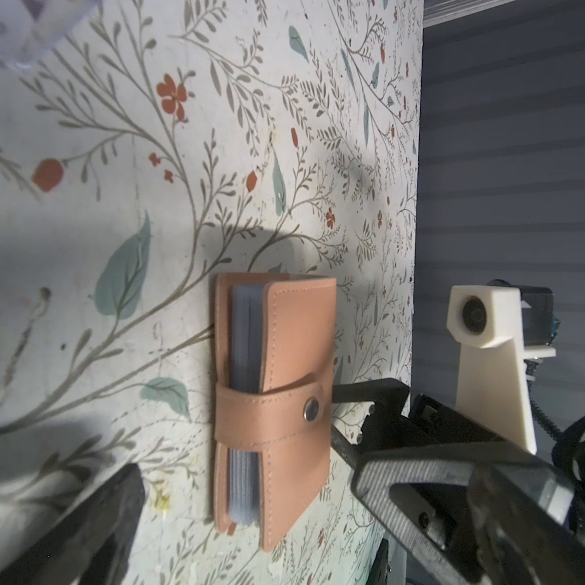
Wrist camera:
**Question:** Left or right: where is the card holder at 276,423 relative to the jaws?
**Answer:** Left.

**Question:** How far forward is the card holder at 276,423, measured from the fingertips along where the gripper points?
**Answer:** 0.035 m from the fingertips.

